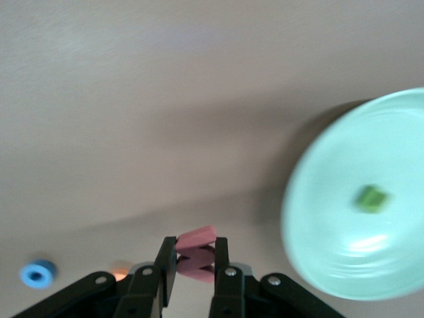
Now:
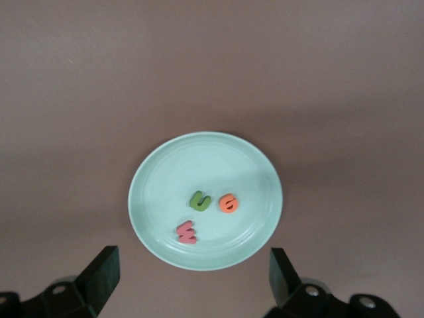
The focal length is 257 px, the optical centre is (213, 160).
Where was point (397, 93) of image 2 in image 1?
out of view
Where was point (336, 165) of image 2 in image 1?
out of view
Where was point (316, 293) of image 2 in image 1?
on the gripper
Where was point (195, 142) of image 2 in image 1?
[389, 106]
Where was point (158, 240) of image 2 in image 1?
[309, 259]
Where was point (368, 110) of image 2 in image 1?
out of view
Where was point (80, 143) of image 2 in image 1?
[208, 114]
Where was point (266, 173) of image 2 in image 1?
out of view
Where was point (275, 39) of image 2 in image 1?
out of view
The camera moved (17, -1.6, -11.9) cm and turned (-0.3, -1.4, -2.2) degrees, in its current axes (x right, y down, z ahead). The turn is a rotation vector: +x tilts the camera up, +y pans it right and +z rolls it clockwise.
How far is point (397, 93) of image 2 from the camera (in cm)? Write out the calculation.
In image 1: out of view, so can't triangulate
Depth ≈ 32.9 cm
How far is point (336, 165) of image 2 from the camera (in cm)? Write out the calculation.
In image 1: out of view, so can't triangulate
Depth ≈ 35.4 cm
